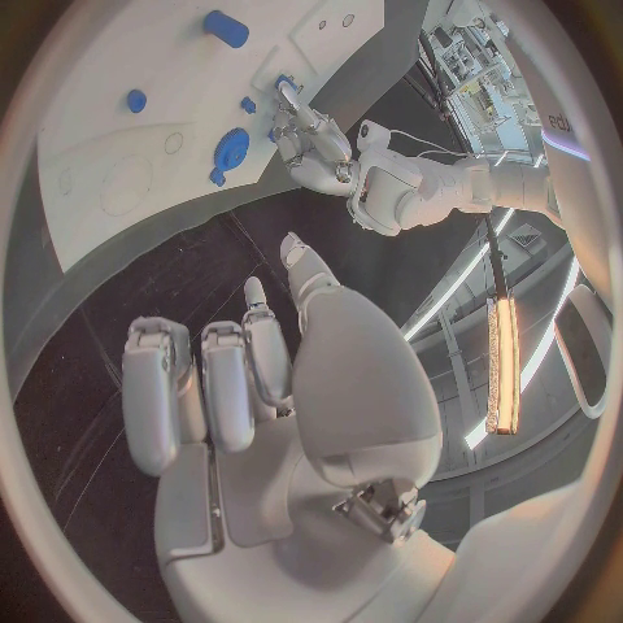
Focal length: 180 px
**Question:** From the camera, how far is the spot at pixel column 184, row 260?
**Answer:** 0.668 meters

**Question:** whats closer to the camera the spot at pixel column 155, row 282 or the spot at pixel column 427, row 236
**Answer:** the spot at pixel column 155, row 282

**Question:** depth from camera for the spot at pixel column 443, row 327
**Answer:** 2.339 meters

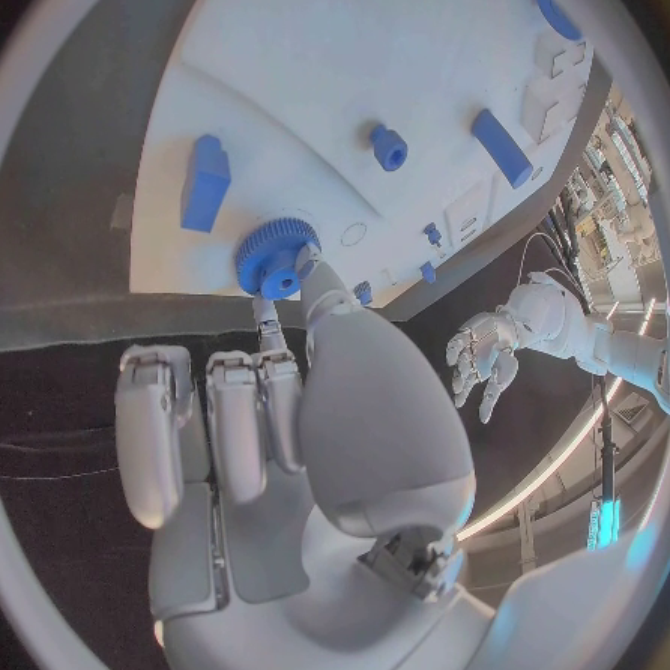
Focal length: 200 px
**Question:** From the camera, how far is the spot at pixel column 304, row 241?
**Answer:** 0.119 meters

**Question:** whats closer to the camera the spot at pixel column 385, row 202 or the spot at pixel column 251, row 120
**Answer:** the spot at pixel column 251, row 120

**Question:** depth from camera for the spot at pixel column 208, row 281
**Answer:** 0.126 meters

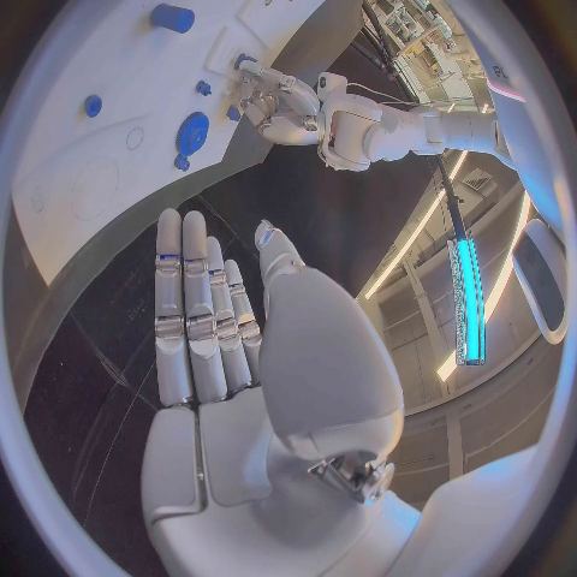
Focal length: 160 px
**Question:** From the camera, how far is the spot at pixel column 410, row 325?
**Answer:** 2.331 meters

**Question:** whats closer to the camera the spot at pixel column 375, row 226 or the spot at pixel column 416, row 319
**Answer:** the spot at pixel column 375, row 226

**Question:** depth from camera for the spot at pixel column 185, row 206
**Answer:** 0.723 meters

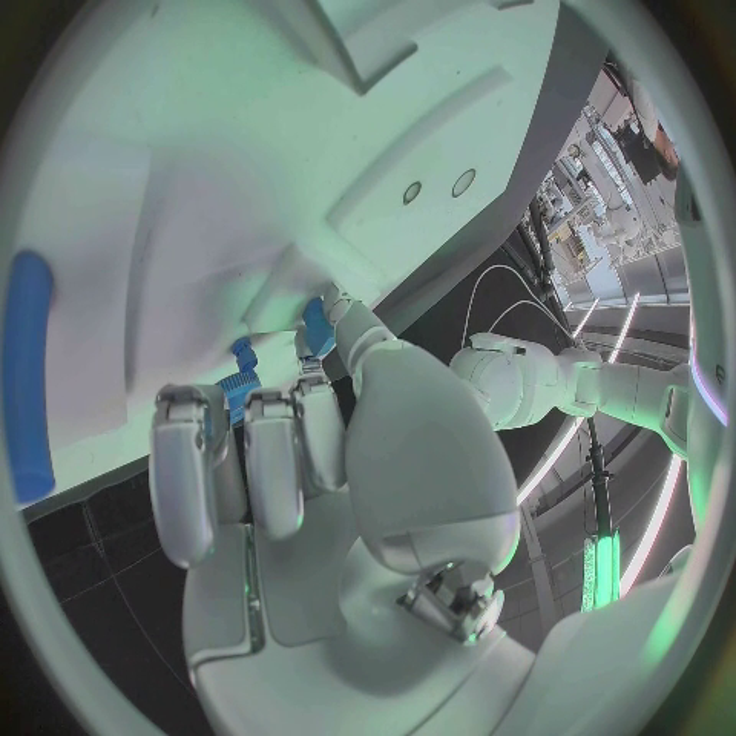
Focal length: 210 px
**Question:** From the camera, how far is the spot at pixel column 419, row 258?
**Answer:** 0.195 meters

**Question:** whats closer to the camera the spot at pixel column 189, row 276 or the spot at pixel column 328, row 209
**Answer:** the spot at pixel column 189, row 276

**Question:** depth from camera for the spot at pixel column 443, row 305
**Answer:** 0.619 meters

